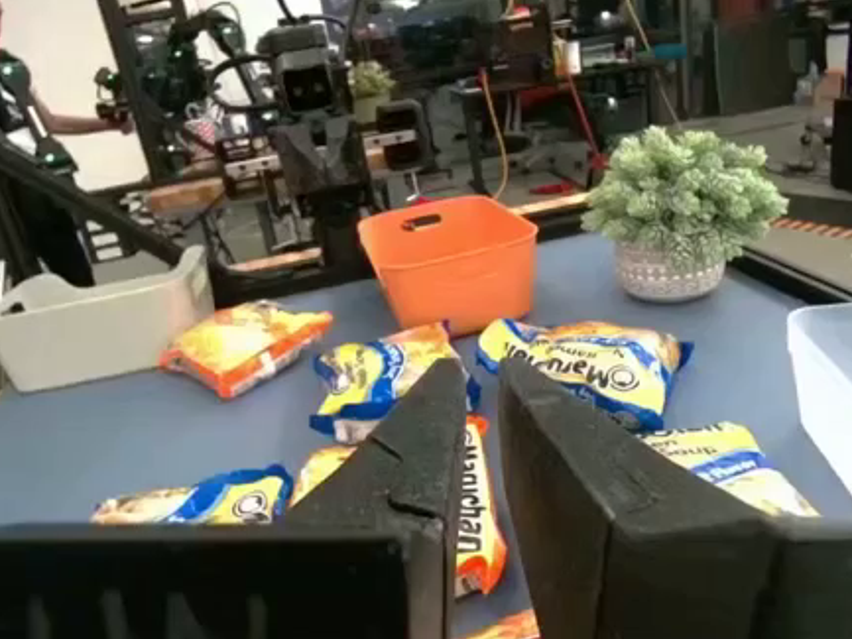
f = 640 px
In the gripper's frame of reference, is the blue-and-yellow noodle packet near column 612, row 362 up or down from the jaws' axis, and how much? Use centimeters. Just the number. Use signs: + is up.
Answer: -13
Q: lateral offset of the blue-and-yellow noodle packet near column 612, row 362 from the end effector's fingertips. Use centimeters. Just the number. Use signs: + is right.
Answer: 10
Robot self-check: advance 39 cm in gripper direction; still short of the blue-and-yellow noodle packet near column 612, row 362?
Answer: no
